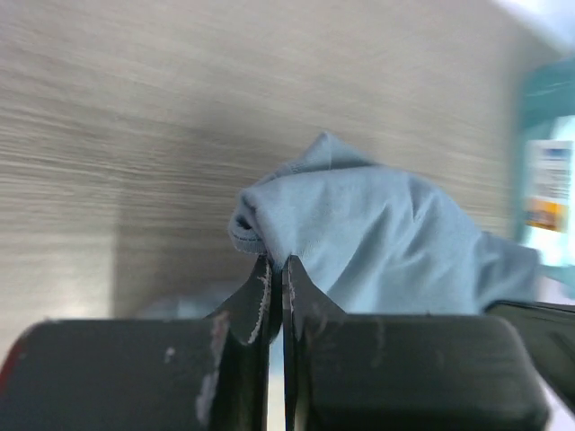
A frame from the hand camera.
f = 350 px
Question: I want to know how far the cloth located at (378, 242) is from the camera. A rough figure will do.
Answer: 18 centimetres

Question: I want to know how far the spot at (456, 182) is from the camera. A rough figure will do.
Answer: 42 centimetres

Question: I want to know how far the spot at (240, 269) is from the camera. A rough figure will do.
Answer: 29 centimetres

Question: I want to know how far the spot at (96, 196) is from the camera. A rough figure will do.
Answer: 22 centimetres

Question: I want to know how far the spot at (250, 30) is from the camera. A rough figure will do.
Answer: 26 centimetres

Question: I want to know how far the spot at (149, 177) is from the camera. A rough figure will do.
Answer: 24 centimetres

